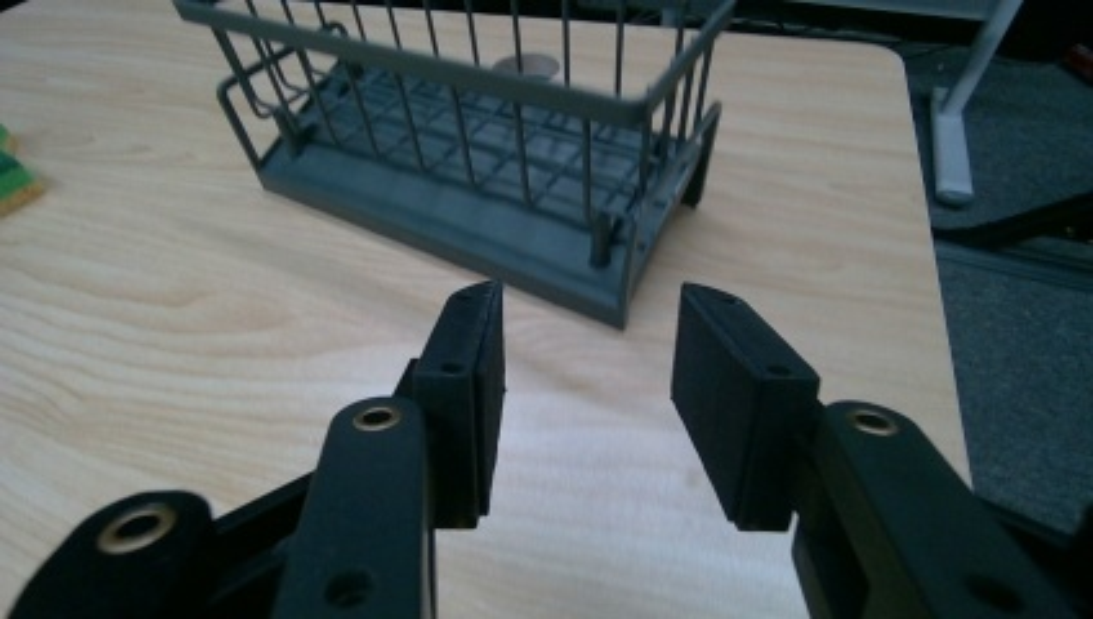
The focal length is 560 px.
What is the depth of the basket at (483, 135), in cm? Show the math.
Physical size ≈ 24.3 cm
Edges: (251, 163), (705, 163)
Size in pixels = 705 - 251 = 454 px
Depth = focal length · physical size / size in pixels = 560 · 24.3 / 454 = 30.0 cm
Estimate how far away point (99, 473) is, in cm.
21.0
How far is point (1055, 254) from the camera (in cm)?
107.3
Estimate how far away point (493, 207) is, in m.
0.264
